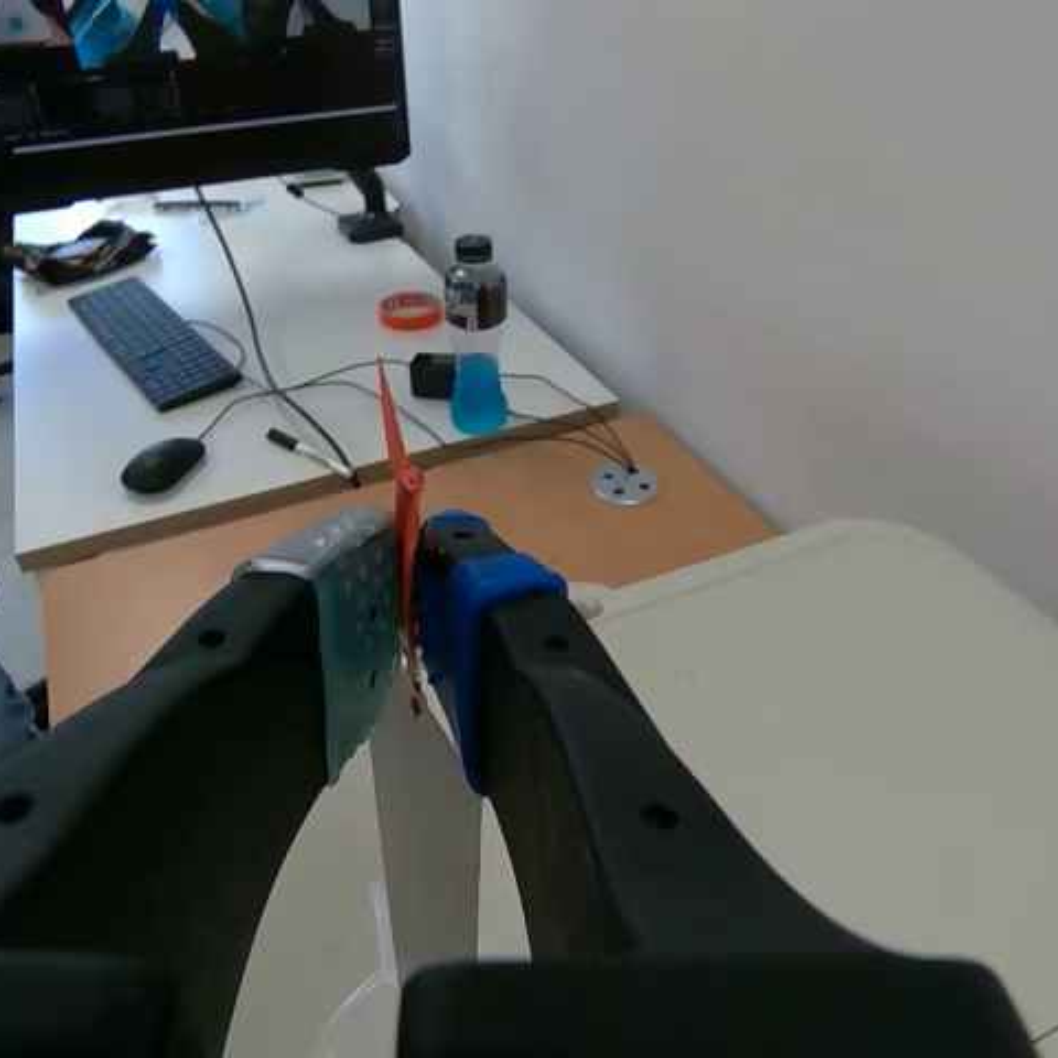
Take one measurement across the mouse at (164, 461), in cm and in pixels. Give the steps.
True size ~ 8.6 cm
Opposite edges: (135, 491), (187, 439)
Size in pixels = sqrt((187 - 135)**2 + (491 - 439)**2) = 74 px
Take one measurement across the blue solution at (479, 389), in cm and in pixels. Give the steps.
True size ~ 9.8 cm
Opposite edges: (479, 353), (479, 433)
Size in pixels = 433 - 353 = 80 px
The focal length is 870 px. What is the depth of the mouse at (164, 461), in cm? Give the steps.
Distance = focal length * true size / size in pixels = 870 * 8.6 / 74 = 101.1 cm
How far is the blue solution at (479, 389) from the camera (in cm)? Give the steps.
Distance = focal length * true size / size in pixels = 870 * 9.8 / 80 = 106.6 cm
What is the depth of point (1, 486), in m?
2.183
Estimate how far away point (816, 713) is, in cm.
43.1
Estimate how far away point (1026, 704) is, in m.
0.431
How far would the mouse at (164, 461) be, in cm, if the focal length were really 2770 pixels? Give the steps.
Distance = focal length * true size / size in pixels = 2770 * 8.6 / 74 = 321.9 cm
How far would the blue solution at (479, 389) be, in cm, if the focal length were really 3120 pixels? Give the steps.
Distance = focal length * true size / size in pixels = 3120 * 9.8 / 80 = 382.2 cm
